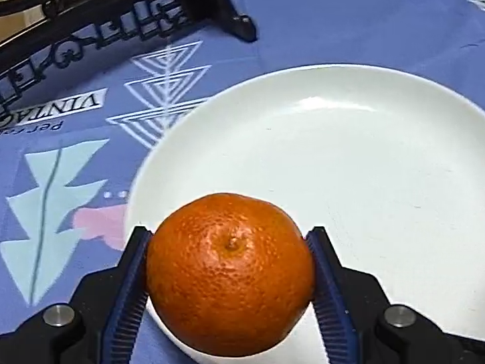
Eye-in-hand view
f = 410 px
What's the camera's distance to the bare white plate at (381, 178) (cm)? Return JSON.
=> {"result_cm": 26.7}
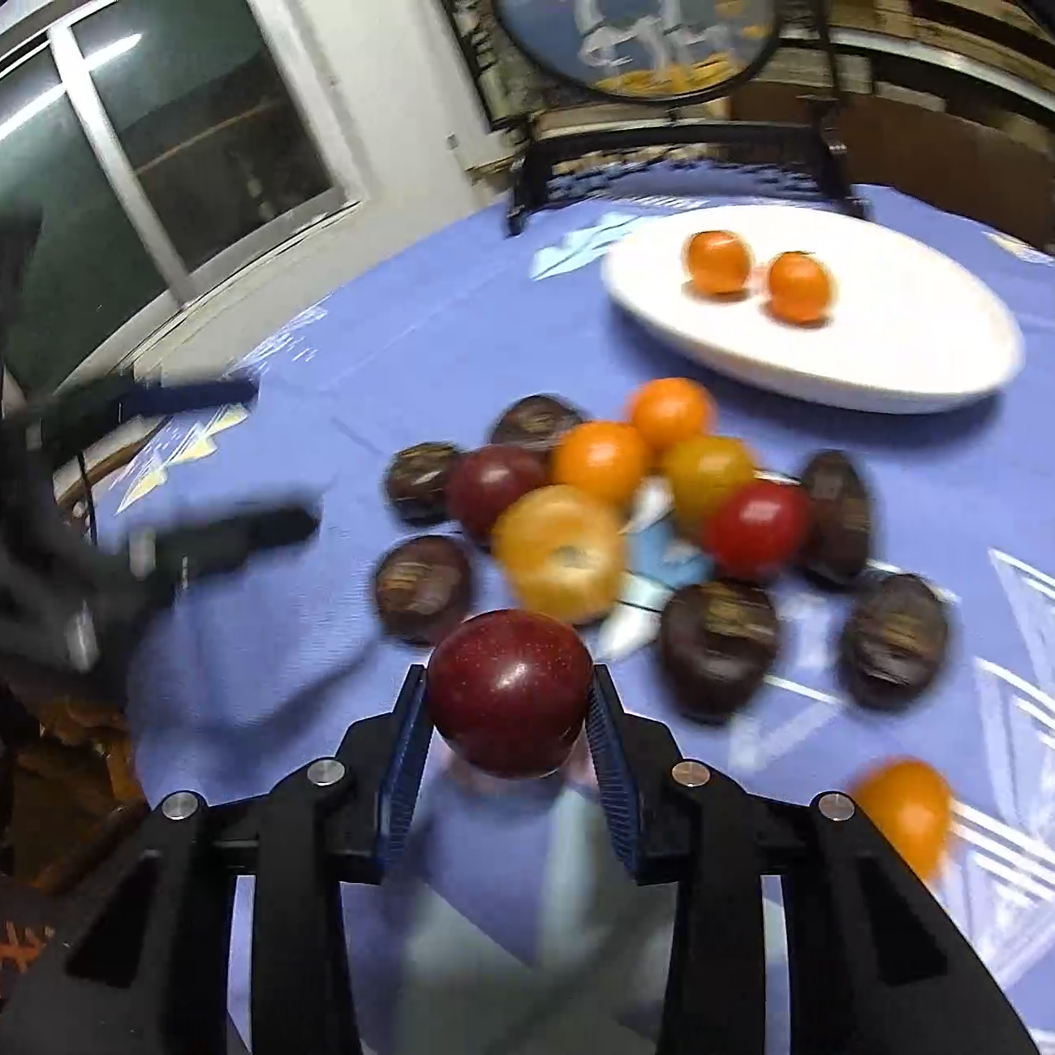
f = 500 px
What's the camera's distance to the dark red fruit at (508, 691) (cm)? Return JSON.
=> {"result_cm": 9.9}
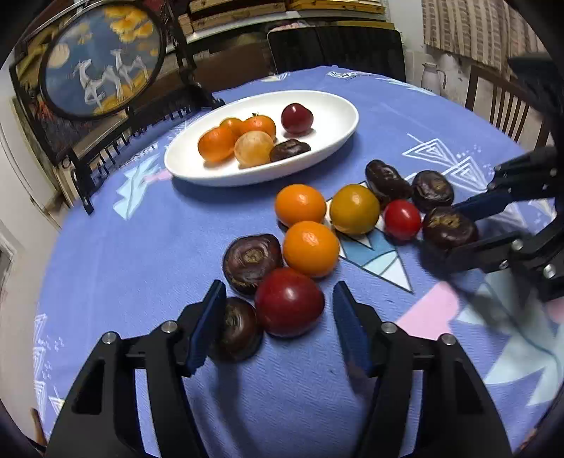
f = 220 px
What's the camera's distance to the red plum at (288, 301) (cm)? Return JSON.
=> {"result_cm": 10.2}
